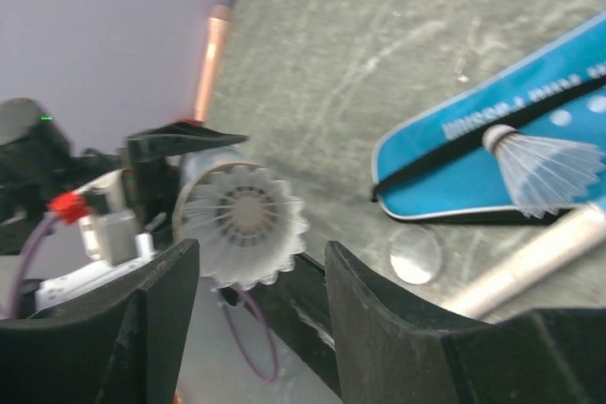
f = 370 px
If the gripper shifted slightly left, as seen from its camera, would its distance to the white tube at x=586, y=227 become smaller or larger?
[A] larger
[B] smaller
[A] larger
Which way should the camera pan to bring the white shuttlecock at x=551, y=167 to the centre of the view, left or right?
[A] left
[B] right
[B] right
